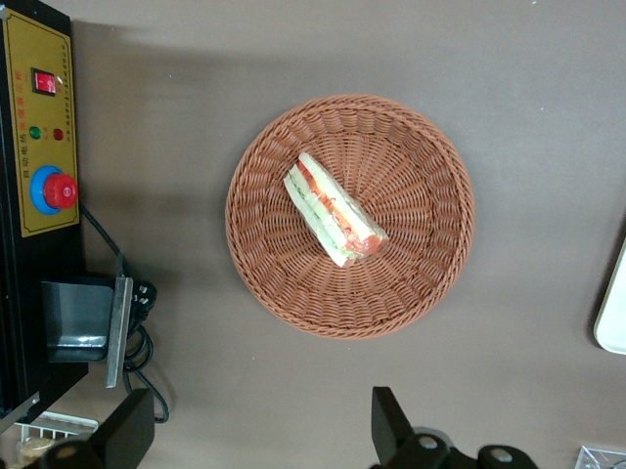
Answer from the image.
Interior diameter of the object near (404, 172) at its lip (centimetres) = 27.5
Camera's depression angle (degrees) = 78
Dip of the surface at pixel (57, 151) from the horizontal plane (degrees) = 88
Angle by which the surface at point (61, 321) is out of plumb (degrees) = 72
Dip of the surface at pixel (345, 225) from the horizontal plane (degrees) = 34
